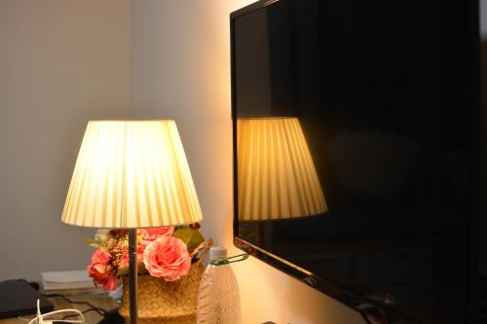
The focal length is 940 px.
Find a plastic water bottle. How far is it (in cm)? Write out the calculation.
Pixel: (218, 293)
Edge pixels: (218, 247), (218, 323)
Apparent size = 323 - 247 = 76 px
Physical size ~ 16.2 cm
Depth = focal length * physical size / apparent size = 940 * 16.2 / 76 = 200.4 cm
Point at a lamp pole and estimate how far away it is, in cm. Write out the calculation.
Pixel: (132, 274)
Edge pixels: (132, 229), (133, 323)
Apparent size = sqrt((133 - 132)**2 + (323 - 229)**2) = 94 px
Physical size ~ 19.4 cm
Depth = focal length * physical size / apparent size = 940 * 19.4 / 94 = 194.0 cm
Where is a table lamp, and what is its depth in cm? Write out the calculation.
Pixel: (131, 184)
Edge pixels: (131, 122), (131, 322)
Apparent size = 322 - 122 = 200 px
Physical size ~ 40.0 cm
Depth = focal length * physical size / apparent size = 940 * 40.0 / 200 = 188.0 cm
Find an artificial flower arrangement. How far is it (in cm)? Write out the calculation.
Pixel: (150, 253)
Edge pixels: (87, 267), (204, 244)
Apparent size = sqrt((204 - 87)**2 + (267 - 244)**2) = 119 px
Physical size ~ 26.3 cm
Depth = focal length * physical size / apparent size = 940 * 26.3 / 119 = 207.7 cm
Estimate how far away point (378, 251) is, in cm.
157.6
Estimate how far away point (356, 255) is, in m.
1.627
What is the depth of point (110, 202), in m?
1.855
